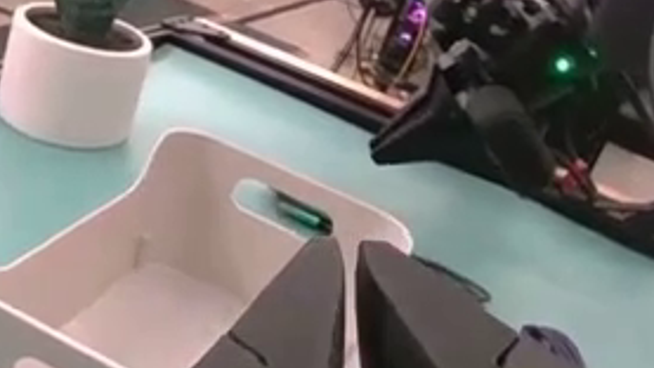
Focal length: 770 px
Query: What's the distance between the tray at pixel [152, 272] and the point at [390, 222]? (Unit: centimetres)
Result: 13.7 cm
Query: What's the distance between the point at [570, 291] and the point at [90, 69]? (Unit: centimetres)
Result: 41.9 cm
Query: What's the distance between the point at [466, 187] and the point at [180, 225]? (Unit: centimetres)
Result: 41.0 cm
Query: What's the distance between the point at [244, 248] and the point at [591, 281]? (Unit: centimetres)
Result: 36.8 cm
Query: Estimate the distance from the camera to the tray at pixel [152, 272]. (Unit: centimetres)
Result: 43.1 cm
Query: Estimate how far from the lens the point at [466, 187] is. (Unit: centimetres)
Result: 78.6 cm
